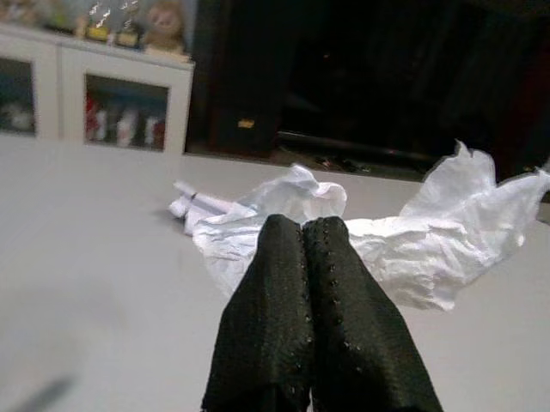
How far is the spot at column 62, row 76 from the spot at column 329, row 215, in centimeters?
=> It's about 109.5 centimeters.
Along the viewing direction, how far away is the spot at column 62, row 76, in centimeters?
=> The spot at column 62, row 76 sits about 96.3 centimeters away.
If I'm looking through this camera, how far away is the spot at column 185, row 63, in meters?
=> Around 1.049 meters.
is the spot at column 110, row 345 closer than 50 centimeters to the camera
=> Yep
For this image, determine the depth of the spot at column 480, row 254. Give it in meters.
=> 0.129 meters, roughly.
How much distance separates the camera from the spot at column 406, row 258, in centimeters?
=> It's roughly 12.5 centimeters from the lens.
